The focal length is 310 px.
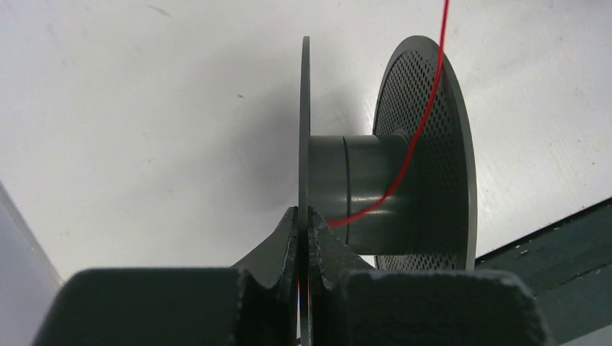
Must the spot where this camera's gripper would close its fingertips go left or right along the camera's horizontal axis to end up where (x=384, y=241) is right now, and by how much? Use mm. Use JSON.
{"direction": "right", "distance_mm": 43}

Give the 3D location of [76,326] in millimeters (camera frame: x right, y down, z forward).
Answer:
(-22, 14, 29)

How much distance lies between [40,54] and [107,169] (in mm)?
139

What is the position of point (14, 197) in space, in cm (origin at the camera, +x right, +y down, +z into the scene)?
(-34.3, 2.5, 35.8)

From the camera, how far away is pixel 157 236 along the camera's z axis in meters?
0.355

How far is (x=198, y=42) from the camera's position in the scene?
0.322 meters

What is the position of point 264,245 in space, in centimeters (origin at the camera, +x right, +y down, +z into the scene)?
(-1.4, 2.1, 9.5)

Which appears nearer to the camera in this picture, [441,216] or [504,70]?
[441,216]

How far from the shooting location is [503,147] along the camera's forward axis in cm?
32.4

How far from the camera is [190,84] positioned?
0.329 m

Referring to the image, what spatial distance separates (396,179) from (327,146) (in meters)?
0.043

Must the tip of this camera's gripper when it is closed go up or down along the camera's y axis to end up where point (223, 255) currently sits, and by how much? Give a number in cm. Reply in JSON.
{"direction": "down", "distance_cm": 7.1}

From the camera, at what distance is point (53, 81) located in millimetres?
336

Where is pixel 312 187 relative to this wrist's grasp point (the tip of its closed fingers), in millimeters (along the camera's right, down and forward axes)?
(3, -13, 20)

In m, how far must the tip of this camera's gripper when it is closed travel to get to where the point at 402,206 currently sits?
0.056

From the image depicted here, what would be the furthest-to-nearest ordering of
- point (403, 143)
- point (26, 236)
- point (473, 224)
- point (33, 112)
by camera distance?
point (26, 236) > point (33, 112) > point (403, 143) > point (473, 224)

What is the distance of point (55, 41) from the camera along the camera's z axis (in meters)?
0.329

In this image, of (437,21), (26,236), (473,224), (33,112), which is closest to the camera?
(473,224)

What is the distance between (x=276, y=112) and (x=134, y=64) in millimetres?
159

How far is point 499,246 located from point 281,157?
0.255 metres

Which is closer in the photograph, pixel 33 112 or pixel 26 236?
pixel 33 112

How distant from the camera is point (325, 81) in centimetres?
32.3

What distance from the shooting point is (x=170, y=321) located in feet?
0.098

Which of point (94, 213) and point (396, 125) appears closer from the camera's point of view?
point (396, 125)

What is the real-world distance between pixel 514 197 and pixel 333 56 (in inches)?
9.50

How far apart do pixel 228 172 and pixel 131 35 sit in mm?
175

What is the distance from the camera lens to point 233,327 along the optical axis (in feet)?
0.098
